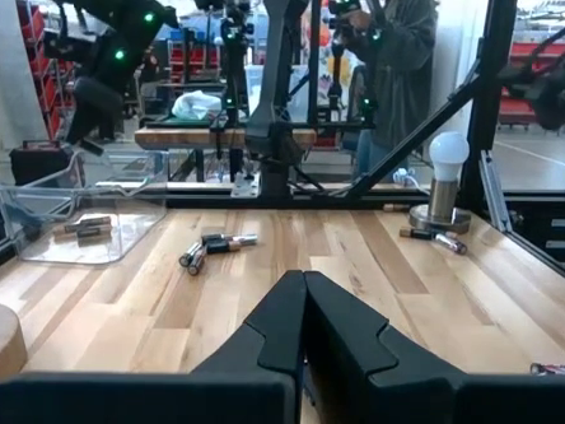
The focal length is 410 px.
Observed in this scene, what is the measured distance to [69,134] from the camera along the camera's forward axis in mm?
526

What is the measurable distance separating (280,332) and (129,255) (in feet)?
1.809

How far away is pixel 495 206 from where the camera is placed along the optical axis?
0.708 meters

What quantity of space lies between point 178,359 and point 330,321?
32.8cm

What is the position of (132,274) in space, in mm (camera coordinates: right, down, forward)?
(-192, 80, 520)

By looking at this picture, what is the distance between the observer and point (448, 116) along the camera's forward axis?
28.69 inches

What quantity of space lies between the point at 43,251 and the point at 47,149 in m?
3.295

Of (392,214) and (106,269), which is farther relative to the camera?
(392,214)

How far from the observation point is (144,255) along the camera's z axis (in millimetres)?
575

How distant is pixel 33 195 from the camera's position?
0.535 meters

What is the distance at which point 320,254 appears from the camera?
58.9 centimetres

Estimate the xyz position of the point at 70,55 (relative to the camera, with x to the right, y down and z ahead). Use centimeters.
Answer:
(-25.8, -19.1, 49.4)

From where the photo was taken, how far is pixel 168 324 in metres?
0.419

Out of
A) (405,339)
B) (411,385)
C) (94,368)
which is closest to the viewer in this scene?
(411,385)

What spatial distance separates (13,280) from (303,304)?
0.536m

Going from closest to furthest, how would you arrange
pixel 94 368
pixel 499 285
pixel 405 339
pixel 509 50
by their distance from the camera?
pixel 405 339 → pixel 94 368 → pixel 499 285 → pixel 509 50

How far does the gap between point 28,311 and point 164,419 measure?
48.5 cm

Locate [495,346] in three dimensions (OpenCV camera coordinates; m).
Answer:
(0.202, 0.128, 0.392)

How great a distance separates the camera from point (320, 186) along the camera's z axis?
80.6 centimetres

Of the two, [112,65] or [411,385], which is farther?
[112,65]

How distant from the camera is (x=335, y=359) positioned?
0.244ft

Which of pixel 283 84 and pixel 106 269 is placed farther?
pixel 283 84

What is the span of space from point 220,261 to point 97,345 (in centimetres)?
20.7
